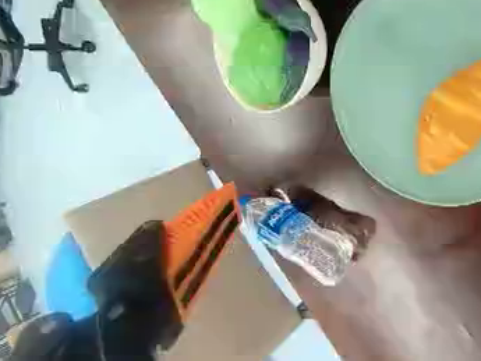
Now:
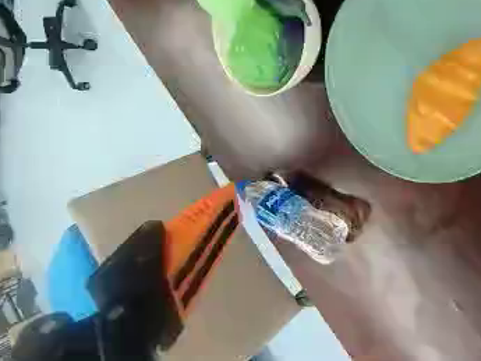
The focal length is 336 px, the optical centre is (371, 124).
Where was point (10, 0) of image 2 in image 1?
[8, 1]
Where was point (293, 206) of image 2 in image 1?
[296, 225]
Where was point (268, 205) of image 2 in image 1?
[270, 224]
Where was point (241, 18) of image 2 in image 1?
[243, 31]
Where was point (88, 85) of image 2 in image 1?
[87, 87]
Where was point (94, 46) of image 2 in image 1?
[92, 48]
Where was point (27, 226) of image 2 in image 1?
[26, 228]
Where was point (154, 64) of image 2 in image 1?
[152, 74]
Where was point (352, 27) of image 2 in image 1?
[358, 41]
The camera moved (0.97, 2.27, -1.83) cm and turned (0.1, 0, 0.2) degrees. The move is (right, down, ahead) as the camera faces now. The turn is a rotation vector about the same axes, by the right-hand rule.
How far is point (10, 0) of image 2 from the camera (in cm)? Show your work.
Same point in image 1: (8, 1)
Lens distortion: too large to triangulate
Depth ≈ 270.1 cm
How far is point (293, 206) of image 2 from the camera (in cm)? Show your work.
Same point in image 1: (296, 225)
Lens distortion: small
Without the rotation = (296, 225) rotated by (-0.1, 0, -0.2) degrees = (296, 226)
Parallax in y = 226 - 206 = 20 px
Pixels from centre = 226 - 124 = 102 px
Depth = (focal length × move down - pixels from centre × move ahead) / parallax = (336 × 2.27 - 102 × (-1.83)) / 20 = (762.72 - (-186.66)) / 20 = 949.38 / 20 = 47.5 cm
